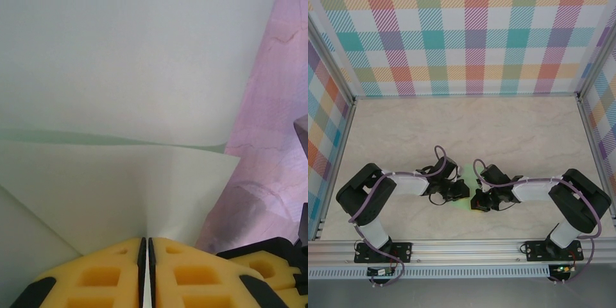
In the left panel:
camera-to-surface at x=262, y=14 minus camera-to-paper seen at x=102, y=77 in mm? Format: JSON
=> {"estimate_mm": 42}
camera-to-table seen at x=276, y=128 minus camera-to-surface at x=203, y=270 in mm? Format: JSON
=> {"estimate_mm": 83}
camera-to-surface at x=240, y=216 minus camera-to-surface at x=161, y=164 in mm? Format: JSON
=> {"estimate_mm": 73}
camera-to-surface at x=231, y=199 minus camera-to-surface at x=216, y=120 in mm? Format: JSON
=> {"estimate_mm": 37}
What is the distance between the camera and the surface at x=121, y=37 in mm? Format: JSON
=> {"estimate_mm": 61}
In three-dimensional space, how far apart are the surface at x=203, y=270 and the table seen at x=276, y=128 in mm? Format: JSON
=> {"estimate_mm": 112}
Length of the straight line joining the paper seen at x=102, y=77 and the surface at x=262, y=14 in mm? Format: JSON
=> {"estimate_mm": 79}
